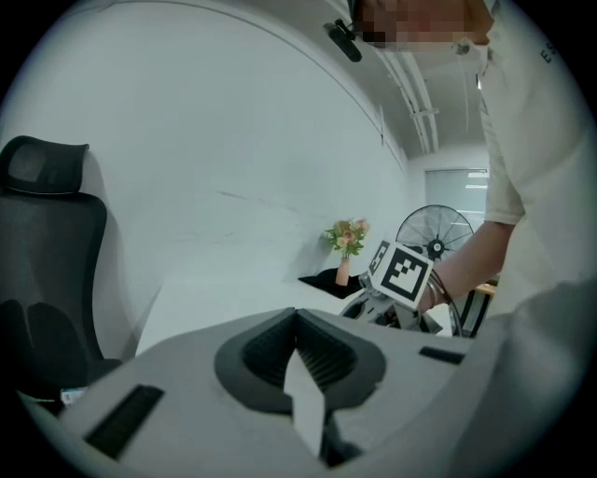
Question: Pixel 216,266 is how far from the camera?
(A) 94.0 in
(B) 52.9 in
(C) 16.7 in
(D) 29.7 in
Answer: (C) 16.7 in

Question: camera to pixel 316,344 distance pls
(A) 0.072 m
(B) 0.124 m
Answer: (A) 0.072 m

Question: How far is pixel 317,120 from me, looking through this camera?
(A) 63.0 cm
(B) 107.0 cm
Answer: (A) 63.0 cm

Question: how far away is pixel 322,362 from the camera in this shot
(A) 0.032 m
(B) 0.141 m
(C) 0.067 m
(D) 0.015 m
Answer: (C) 0.067 m

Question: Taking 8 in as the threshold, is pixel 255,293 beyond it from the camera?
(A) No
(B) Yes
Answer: (B) Yes

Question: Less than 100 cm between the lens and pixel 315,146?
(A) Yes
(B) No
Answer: (A) Yes

